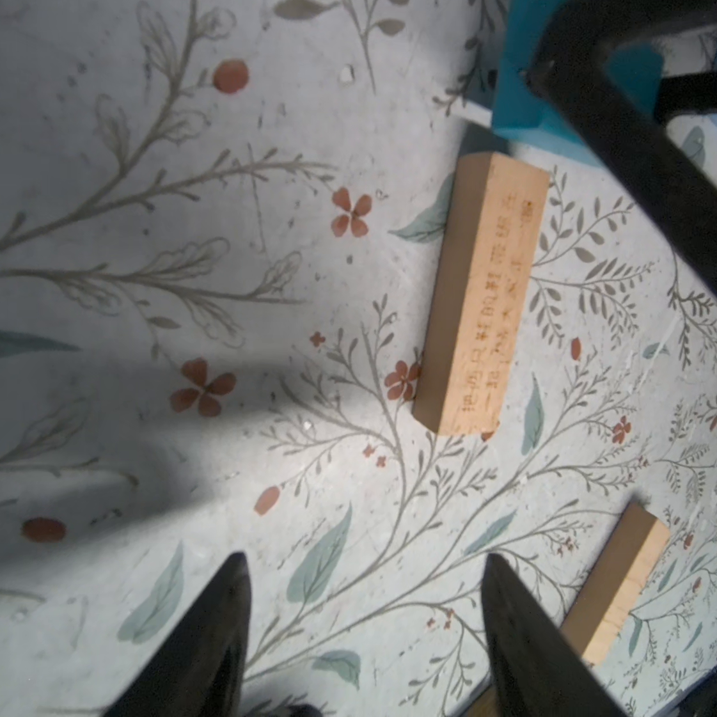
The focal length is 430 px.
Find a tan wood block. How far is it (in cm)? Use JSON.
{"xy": [499, 196], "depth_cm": 11.4}
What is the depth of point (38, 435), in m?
0.086
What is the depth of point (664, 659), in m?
0.311
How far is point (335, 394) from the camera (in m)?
0.119
